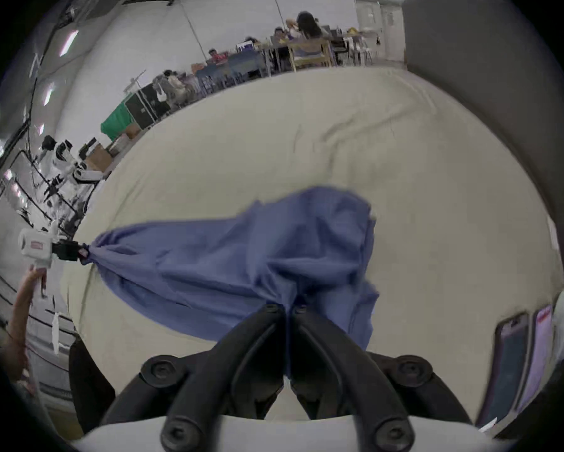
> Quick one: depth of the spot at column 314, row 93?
48.0 centimetres
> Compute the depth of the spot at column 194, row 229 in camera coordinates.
25.2 centimetres
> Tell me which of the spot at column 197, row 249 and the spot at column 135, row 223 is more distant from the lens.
the spot at column 135, row 223
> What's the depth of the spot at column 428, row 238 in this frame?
16.4 centimetres
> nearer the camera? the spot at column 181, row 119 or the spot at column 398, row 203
the spot at column 398, row 203
